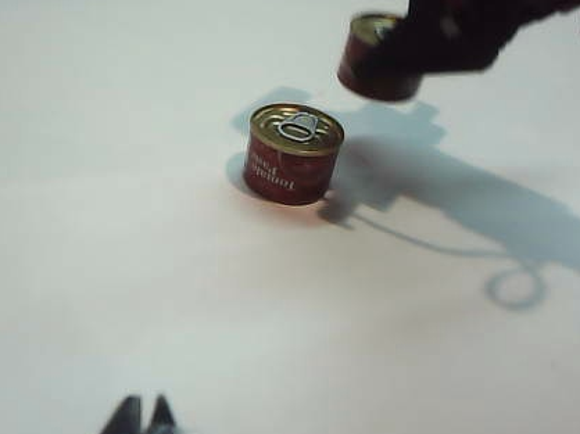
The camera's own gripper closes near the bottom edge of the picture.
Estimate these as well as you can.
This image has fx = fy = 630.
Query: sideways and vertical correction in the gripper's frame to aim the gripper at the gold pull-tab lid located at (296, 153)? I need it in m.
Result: It's 0.055 meters right and 0.080 meters down in the gripper's frame.
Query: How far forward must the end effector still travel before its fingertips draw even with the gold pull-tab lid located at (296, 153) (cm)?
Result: 24.1 centimeters.
